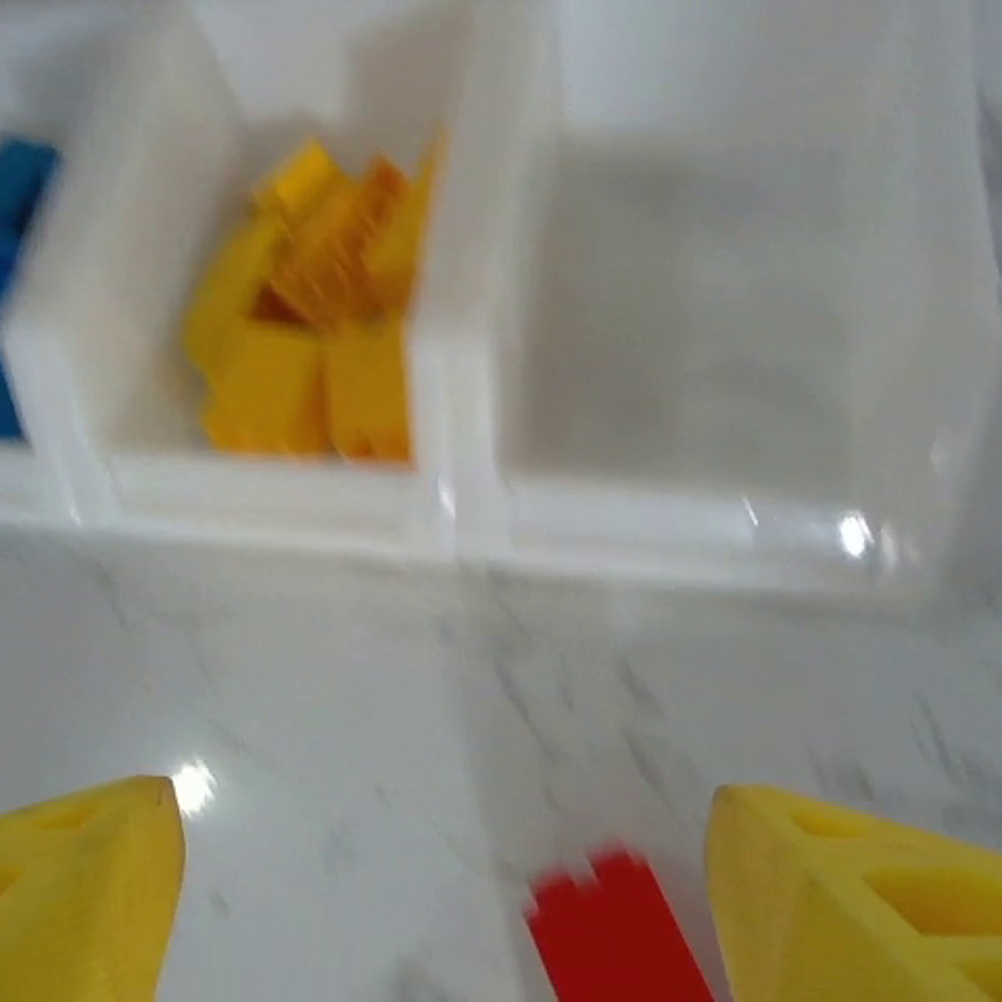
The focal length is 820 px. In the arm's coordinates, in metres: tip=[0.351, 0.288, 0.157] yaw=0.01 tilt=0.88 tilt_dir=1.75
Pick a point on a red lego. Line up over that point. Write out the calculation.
Red lego: at (618, 940)
Going straight down, the gripper lands at: (557, 862)
Error right in the picture ≈ 0.016 m
Error up in the picture ≈ -0.017 m
Picture right, in the arm's axes = (cos(yaw), sin(yaw)) = (cos(0.01), sin(0.01)) = (1.000, 0.010)
Picture up, in the arm's axes = (-sin(yaw), cos(yaw)) = (-0.010, 1.000)
Move = error right × picture right + error up × picture up = 0.016 × (1.000, 0.010) + (-0.017) × (-0.010, 1.000) = (0.016, -0.017) m
Target = tip + move = (0.351, 0.288) + (0.016, -0.017) = (0.367, 0.271) m
Length of the move = √(0.016² + (-0.017)²) = 0.023 m
Lined up to begin with (within 0.02 m)? 0.023 ≥ 0.02, so no
